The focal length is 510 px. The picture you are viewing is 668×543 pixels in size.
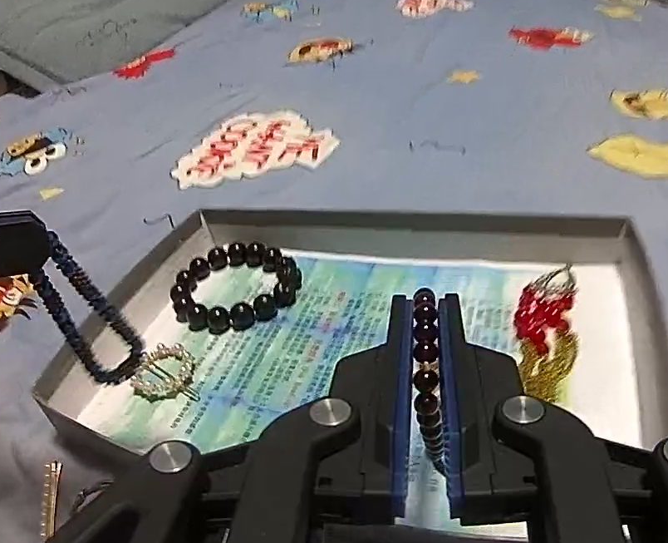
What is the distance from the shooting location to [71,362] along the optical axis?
0.867 feet

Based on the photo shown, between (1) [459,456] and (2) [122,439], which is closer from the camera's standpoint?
(1) [459,456]

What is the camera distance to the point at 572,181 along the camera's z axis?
35.8 centimetres

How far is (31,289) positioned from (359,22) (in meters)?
0.686

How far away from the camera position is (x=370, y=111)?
0.522 m

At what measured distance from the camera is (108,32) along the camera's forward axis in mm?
797

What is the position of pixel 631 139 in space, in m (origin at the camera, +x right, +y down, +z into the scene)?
(0.265, -0.113, 0.391)

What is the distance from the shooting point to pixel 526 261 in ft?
0.965

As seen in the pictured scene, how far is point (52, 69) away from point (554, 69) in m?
0.791

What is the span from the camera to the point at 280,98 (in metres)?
0.581

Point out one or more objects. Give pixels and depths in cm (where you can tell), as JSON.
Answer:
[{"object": "dark-blue beaded strand", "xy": [85, 309]}, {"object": "shallow grey cardboard tray", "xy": [655, 309], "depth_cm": 20.5}, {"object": "dark round-bead bracelet", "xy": [427, 359]}]

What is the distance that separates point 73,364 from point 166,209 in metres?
0.191

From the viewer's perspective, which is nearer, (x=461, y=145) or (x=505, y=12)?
(x=461, y=145)

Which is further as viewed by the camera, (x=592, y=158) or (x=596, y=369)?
(x=592, y=158)

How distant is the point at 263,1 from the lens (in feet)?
3.195

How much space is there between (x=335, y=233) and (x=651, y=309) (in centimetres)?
20.0

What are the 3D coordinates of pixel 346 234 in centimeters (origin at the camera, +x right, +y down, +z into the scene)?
(0.8, -2.4, 33.3)

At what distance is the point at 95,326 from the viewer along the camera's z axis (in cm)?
28.5
